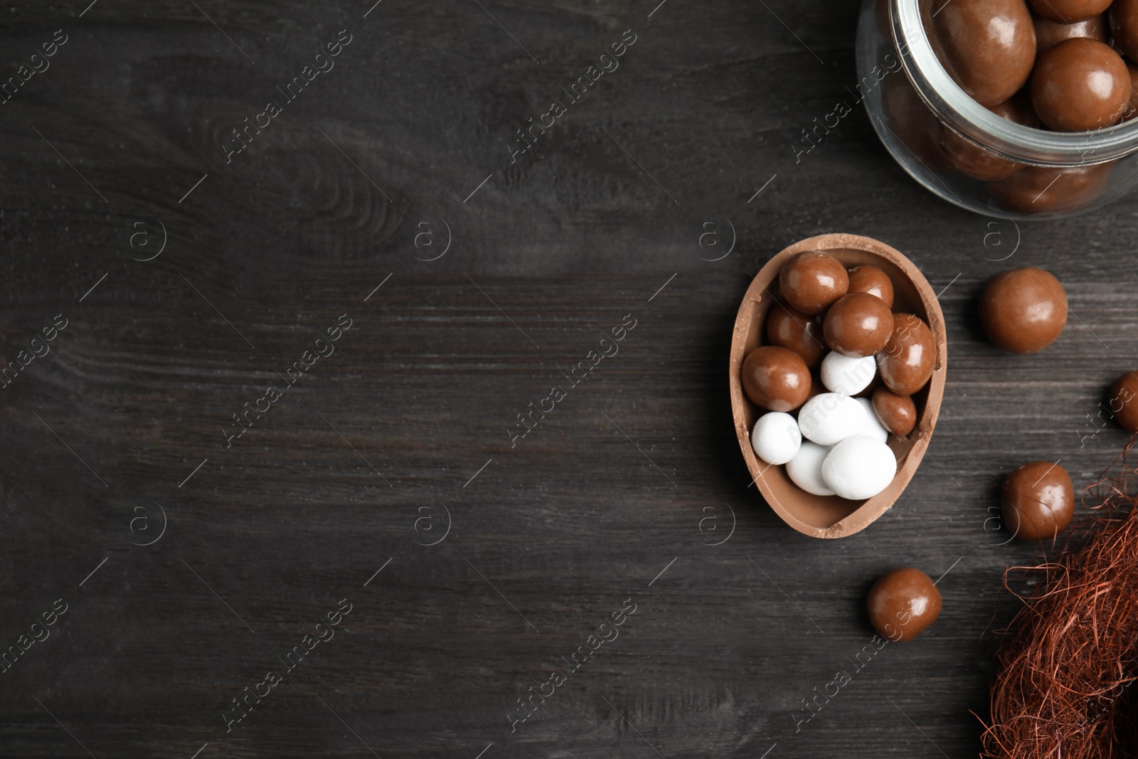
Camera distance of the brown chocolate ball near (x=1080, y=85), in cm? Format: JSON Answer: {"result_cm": 25.8}
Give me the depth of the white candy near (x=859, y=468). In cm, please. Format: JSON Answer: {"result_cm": 29.2}
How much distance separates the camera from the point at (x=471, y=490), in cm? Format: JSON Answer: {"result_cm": 32.5}
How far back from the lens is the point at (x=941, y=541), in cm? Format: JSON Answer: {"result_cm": 32.3}
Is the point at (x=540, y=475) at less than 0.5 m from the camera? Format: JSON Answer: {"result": true}
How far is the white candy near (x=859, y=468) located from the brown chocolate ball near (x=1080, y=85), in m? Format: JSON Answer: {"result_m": 0.112}
